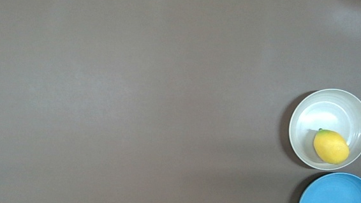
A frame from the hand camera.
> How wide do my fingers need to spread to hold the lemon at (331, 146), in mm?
85 millimeters.
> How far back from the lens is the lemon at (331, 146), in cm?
56.2 centimeters.
